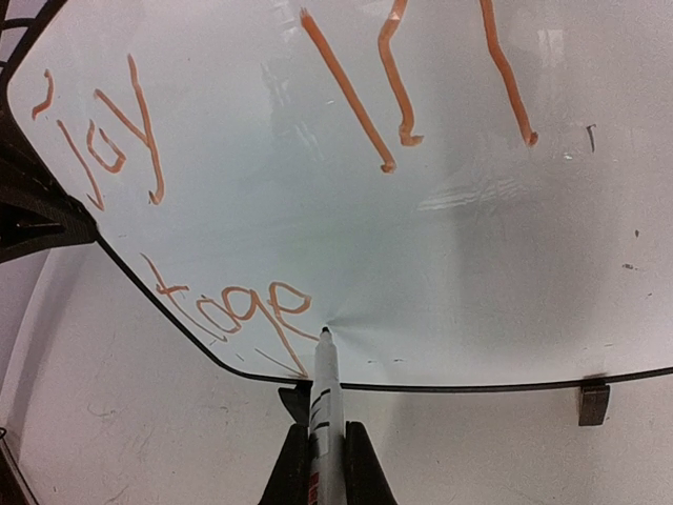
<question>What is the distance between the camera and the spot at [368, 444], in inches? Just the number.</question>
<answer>3</answer>
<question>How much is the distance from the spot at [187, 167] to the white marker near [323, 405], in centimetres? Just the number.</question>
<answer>8</answer>
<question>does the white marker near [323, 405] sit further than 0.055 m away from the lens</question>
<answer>Yes</answer>
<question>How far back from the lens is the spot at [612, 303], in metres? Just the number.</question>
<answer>0.09</answer>
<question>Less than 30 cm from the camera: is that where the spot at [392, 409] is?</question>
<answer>Yes</answer>
